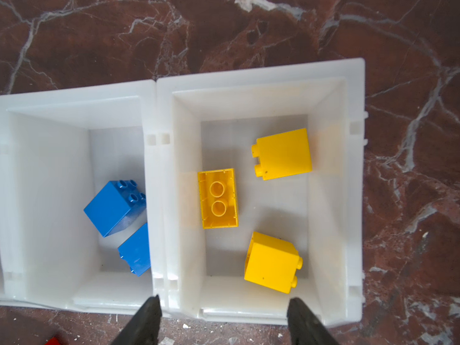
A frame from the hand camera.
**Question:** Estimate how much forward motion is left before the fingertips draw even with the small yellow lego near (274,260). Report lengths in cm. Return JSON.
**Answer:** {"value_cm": 6.8}

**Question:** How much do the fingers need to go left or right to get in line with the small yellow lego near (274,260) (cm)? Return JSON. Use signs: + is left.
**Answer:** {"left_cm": -4.4}

